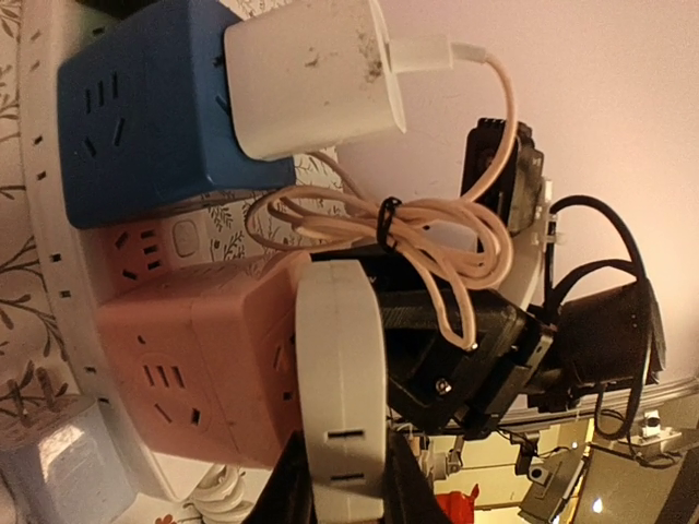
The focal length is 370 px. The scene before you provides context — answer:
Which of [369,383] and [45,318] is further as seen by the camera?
[45,318]

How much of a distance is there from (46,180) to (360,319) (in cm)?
11.3

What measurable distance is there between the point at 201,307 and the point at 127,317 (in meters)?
0.03

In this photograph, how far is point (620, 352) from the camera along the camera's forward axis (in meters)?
0.16

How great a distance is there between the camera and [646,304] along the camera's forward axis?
0.15 m

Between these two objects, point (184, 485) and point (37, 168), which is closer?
point (37, 168)

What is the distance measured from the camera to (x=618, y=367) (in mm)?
163

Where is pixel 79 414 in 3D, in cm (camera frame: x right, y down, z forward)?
(-8.6, 5.1, 9.1)

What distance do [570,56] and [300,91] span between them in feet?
1.96

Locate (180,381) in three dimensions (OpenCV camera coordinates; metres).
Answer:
(-0.049, 0.037, 0.098)

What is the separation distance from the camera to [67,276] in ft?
0.33

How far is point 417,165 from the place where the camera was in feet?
1.87

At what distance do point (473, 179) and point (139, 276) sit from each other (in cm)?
15.3

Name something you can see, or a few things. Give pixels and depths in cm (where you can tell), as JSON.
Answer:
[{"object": "white plug", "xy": [340, 393], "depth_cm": 6.6}, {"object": "loose white adapter", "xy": [48, 469]}]

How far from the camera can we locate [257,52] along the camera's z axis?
84 millimetres

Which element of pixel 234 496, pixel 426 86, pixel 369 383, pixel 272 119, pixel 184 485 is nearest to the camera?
pixel 369 383

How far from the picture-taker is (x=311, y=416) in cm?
6.6

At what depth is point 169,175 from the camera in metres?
0.08
